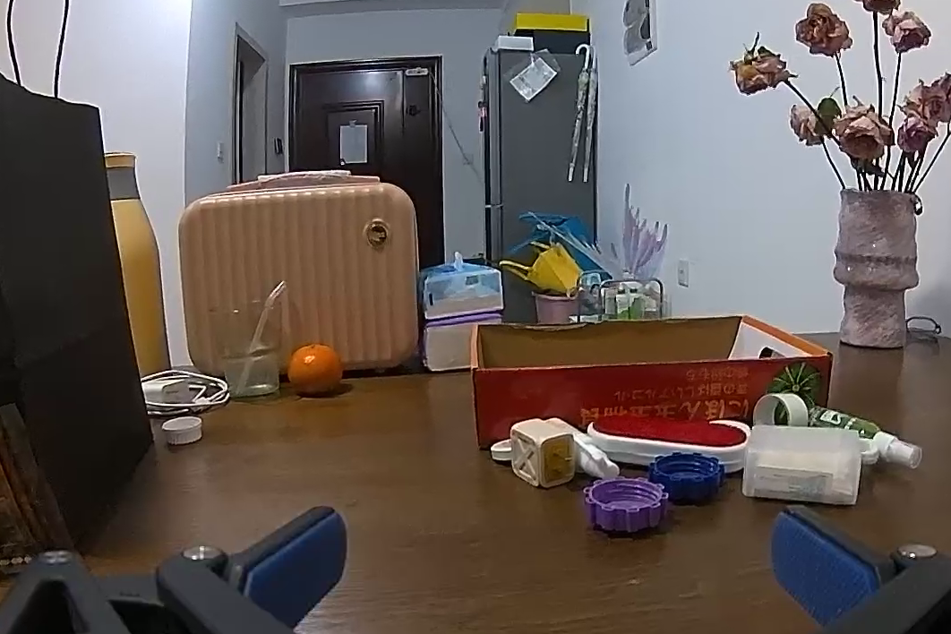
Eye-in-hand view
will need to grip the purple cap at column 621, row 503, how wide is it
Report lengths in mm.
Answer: About 51 mm
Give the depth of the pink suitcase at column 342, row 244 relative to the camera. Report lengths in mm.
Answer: About 773 mm
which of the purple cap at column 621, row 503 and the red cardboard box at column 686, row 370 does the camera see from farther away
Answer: The red cardboard box
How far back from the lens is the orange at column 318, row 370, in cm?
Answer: About 71.9 cm
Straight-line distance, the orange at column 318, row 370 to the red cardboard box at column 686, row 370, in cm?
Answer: About 40.9 cm
